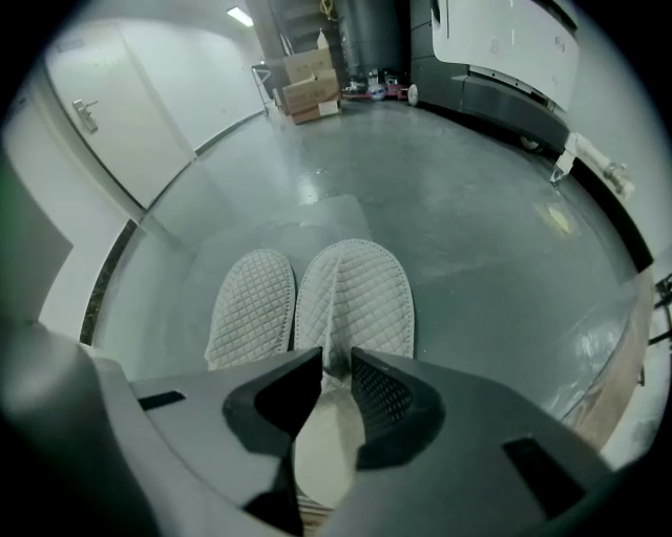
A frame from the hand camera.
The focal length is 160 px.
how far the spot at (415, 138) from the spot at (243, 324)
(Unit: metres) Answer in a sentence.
The vector from the spot at (415, 138) to the spot at (243, 324) has a length of 0.571 m.
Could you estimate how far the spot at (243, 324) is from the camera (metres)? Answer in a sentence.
From the look of it, the spot at (243, 324) is 0.153 m from the camera.
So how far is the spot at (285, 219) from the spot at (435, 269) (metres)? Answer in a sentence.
The actual distance between the spot at (285, 219) and the spot at (435, 269) is close to 0.229 m.
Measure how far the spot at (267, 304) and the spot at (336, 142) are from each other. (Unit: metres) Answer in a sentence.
Measured in 3D, the distance from the spot at (267, 304) to the spot at (336, 142) is 0.496 m.
